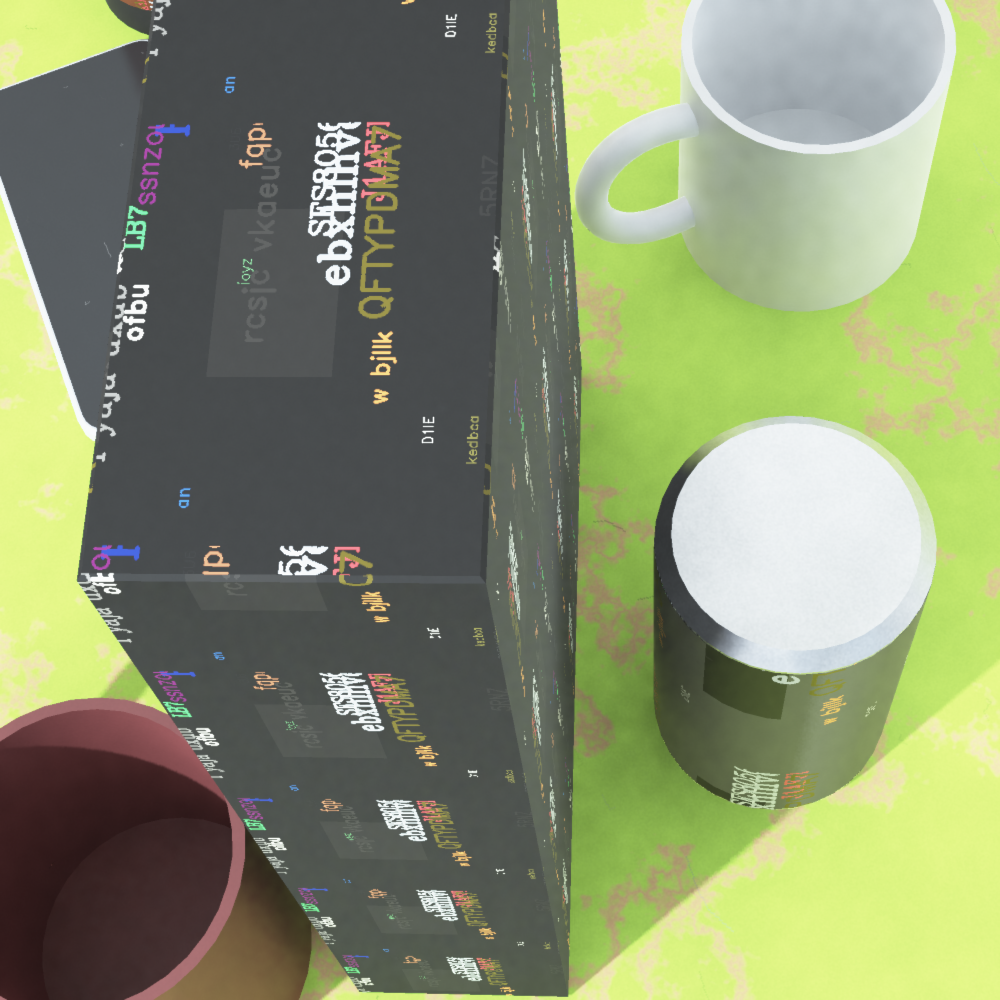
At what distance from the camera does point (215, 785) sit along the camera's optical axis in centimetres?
51.6

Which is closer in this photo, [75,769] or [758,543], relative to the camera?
[758,543]

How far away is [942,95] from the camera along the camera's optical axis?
56.2cm

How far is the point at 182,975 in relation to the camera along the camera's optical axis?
0.458 metres

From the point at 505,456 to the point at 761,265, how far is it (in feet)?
1.045

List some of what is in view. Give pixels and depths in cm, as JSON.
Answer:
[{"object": "mug", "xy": [781, 192], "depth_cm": 57.5}]

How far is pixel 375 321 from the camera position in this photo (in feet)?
0.966

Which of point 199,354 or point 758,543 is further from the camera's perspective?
point 758,543

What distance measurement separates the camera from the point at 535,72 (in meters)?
0.385

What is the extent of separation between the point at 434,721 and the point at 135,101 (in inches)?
15.65

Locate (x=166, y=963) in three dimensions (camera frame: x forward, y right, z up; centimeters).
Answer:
(55.7, -9.2, -12.8)

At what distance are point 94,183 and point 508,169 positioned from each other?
1.231ft

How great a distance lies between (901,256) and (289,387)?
0.380 meters

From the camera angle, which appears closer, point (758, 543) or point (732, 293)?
point (758, 543)

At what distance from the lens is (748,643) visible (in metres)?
0.460

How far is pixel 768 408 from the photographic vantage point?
0.620 m

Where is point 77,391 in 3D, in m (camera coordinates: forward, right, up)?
(0.630, -0.132, 0.034)

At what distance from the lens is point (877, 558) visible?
466 millimetres
